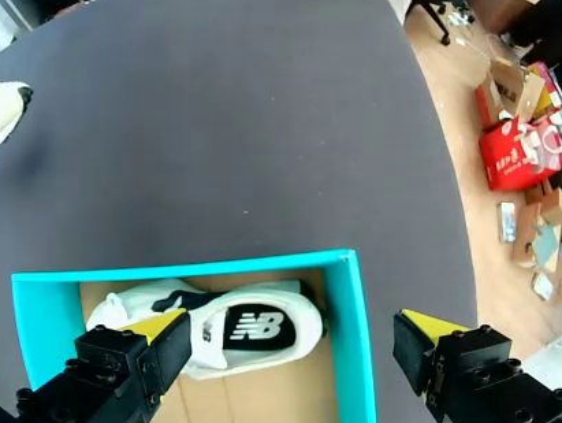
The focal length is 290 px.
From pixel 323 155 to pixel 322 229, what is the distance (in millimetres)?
104

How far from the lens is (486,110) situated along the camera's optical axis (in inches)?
47.75

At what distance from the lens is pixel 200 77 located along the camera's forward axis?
1.366 feet

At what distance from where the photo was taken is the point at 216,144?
1.296ft

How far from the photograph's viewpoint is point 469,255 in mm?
375

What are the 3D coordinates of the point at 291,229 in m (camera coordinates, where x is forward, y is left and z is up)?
(0.376, -0.014, -0.023)

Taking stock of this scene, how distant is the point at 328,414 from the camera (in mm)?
324

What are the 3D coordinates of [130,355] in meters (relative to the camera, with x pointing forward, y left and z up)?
(0.066, 0.043, -0.040)

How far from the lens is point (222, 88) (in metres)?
0.413

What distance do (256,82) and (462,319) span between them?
1.594 feet

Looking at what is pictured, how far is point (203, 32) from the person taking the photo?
0.436 m

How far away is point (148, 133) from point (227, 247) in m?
0.212

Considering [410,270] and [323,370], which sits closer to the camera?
[323,370]

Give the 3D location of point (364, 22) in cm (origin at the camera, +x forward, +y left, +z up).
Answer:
(45.1, -15.6, 36.0)

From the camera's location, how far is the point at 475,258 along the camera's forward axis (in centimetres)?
114.9

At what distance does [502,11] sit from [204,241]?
228.5 centimetres

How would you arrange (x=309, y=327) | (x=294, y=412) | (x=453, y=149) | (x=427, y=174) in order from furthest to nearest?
(x=453, y=149)
(x=427, y=174)
(x=294, y=412)
(x=309, y=327)

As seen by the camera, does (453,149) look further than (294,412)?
Yes

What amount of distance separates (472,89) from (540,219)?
84.5 centimetres

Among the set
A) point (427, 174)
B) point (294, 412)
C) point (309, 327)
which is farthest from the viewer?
point (427, 174)

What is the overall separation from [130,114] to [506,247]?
1.636 metres

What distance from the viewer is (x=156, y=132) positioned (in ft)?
1.302

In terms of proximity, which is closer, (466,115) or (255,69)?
(255,69)
